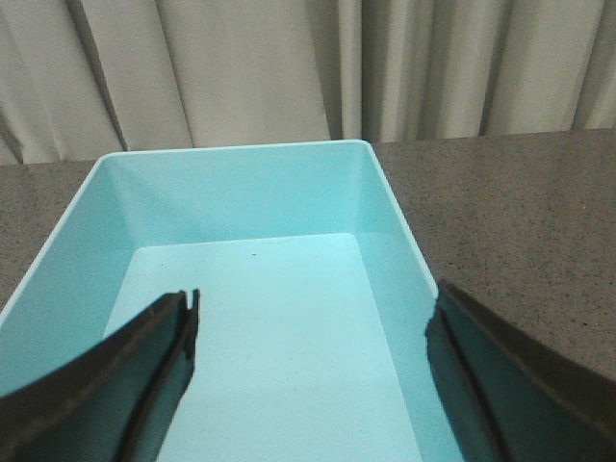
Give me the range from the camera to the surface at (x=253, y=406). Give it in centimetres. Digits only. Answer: 31.7
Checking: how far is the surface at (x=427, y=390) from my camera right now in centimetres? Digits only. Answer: 27.2
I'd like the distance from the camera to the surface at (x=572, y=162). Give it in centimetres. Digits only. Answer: 60.5
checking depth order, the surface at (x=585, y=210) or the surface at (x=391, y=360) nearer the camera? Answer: surface at (x=391, y=360)
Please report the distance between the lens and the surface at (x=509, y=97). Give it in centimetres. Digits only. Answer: 67.7
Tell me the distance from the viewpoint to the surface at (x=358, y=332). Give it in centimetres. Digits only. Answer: 36.9
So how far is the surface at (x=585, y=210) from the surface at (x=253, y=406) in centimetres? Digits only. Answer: 40.8
